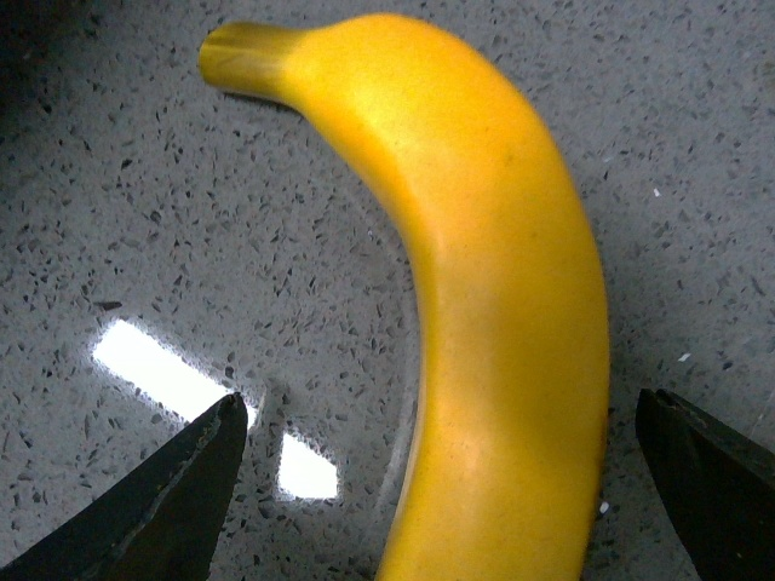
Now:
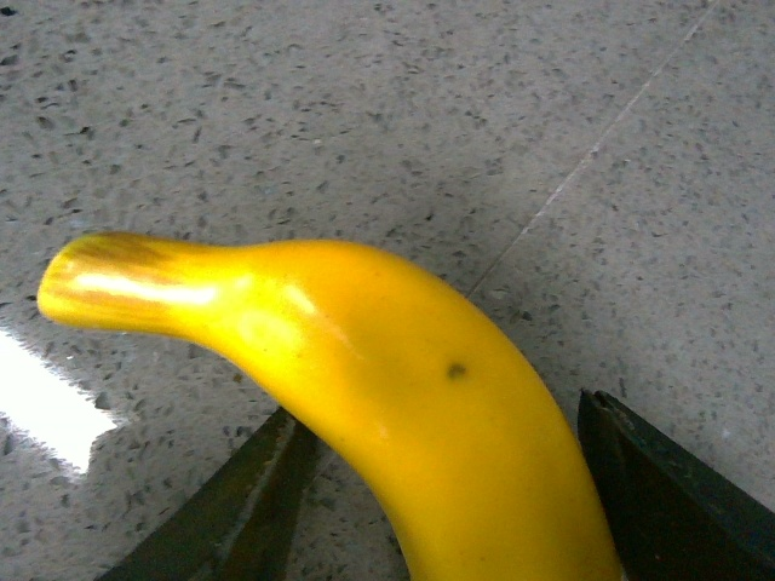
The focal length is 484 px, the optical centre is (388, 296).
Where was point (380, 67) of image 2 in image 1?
out of view
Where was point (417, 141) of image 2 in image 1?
out of view
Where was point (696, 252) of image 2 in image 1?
out of view
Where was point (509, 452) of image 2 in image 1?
moved
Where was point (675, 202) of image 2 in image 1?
out of view
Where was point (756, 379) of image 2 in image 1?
out of view
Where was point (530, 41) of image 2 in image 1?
out of view
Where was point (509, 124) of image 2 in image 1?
out of view
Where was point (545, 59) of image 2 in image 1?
out of view
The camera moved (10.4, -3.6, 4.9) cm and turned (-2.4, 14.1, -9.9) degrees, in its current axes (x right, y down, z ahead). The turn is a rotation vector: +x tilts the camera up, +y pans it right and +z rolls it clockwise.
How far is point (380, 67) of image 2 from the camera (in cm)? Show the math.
Same point in image 1: out of view, so can't triangulate
Depth ≈ 12.1 cm
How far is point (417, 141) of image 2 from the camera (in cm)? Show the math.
Same point in image 1: out of view, so can't triangulate
Depth ≈ 12.2 cm
